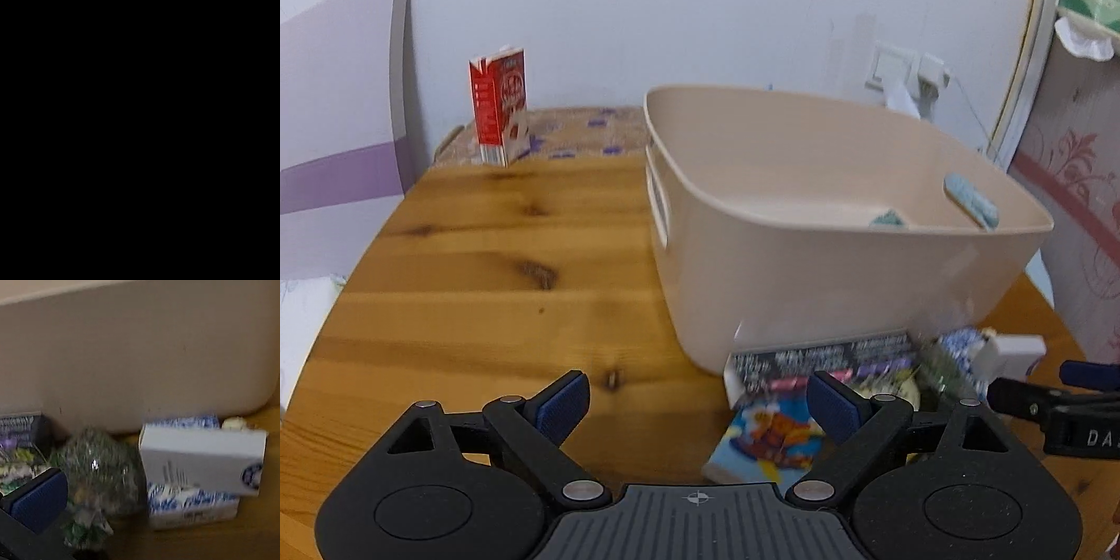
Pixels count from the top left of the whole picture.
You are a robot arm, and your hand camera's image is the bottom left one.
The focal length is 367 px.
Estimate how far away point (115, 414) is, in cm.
21.2
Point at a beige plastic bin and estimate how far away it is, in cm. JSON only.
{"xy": [95, 342], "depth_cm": 17.3}
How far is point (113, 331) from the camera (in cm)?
17.0
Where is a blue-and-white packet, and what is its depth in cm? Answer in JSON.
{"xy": [193, 501], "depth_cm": 18.0}
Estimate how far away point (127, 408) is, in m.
0.210
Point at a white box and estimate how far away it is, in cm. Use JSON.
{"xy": [203, 457], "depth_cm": 16.7}
